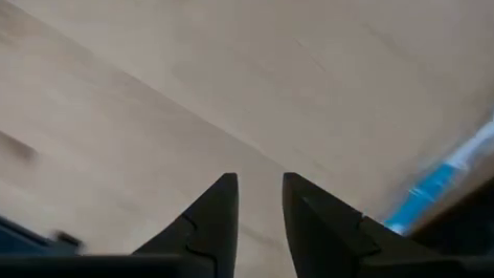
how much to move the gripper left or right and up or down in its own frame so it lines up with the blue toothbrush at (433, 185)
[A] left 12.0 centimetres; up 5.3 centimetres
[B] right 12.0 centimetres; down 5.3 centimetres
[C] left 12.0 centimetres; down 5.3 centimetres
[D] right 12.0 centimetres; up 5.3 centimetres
B
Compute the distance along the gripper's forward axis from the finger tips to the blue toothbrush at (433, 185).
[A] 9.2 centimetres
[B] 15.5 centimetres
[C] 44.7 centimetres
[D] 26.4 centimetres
A
